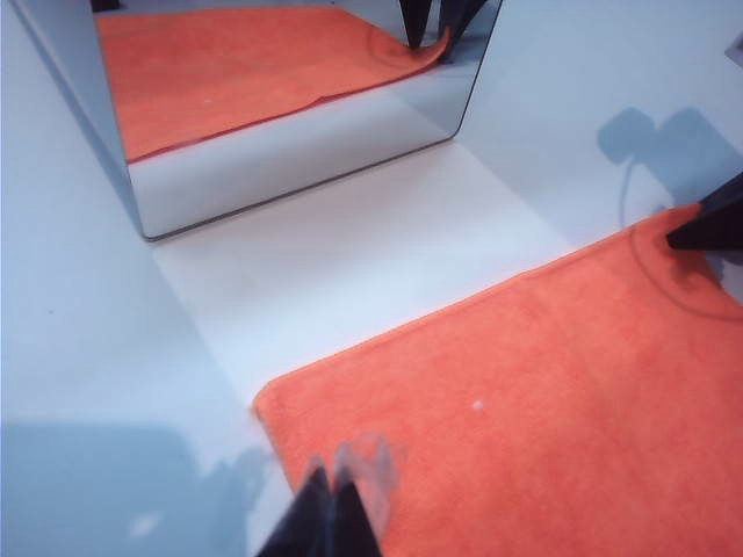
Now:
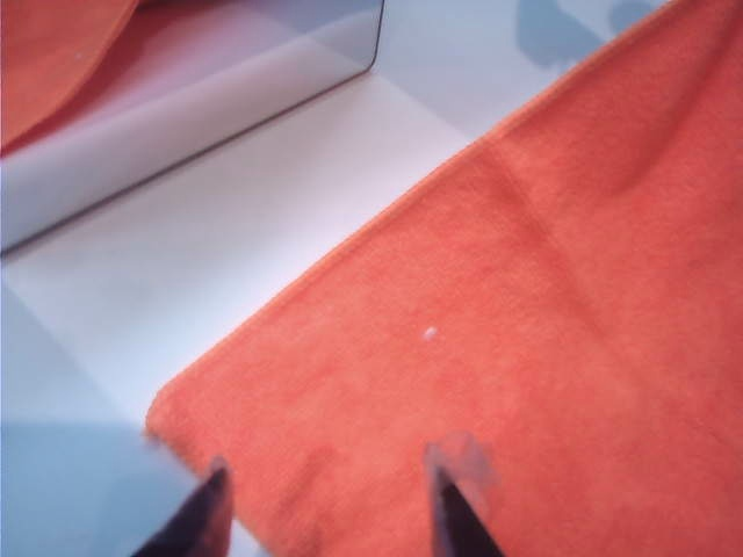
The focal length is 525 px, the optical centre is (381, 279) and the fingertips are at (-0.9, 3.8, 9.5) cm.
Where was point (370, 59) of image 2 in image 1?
[455, 129]
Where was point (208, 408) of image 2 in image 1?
[299, 407]
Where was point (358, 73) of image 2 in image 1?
[442, 140]
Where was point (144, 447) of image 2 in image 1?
[247, 420]
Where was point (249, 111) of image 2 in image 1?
[349, 160]
